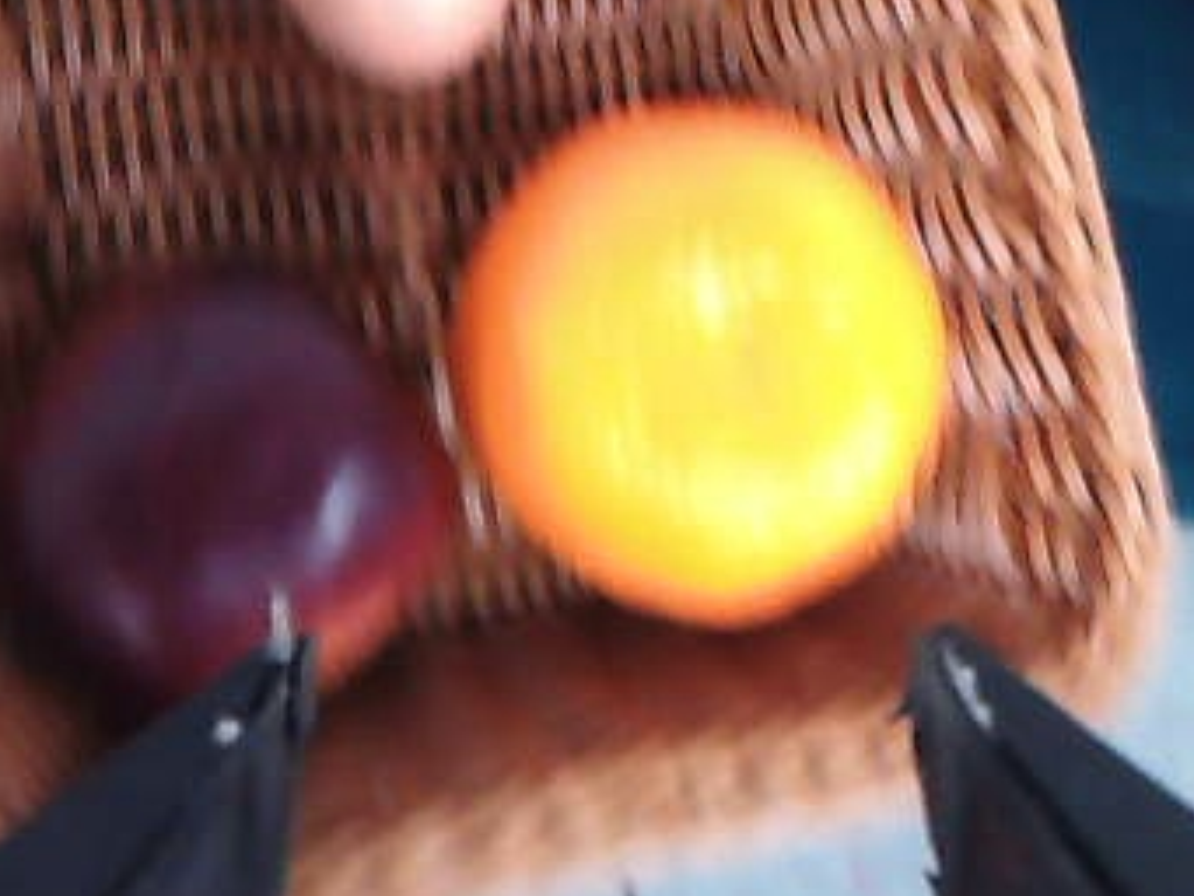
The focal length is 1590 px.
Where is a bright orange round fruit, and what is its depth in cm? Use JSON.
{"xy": [698, 334], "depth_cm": 22.8}
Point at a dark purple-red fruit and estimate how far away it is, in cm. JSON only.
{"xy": [215, 456], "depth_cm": 21.0}
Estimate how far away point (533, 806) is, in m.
0.219
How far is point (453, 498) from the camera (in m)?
0.234
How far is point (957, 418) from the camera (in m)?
0.267
